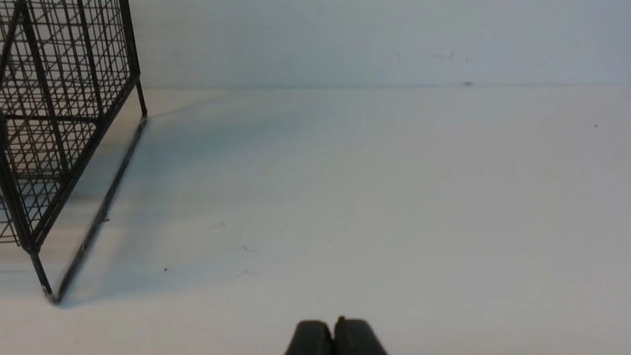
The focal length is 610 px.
I'd like the distance from the camera to point (551, 112).
=> 52.3 cm
Measure the straight-line distance from point (290, 33) to point (198, 309).
=> 29.9 cm
Is point (290, 33) farther from the camera than point (531, 170)?
=> Yes
Give me the range from the camera to point (443, 0).
=> 52.9 cm
What distance is point (198, 309) from the camera at?
=> 32.9 cm
Calculate the distance from point (164, 233) to point (551, 112).
=> 33.7 cm
Determine the distance from point (443, 0) to point (531, 170).
=> 17.5 cm
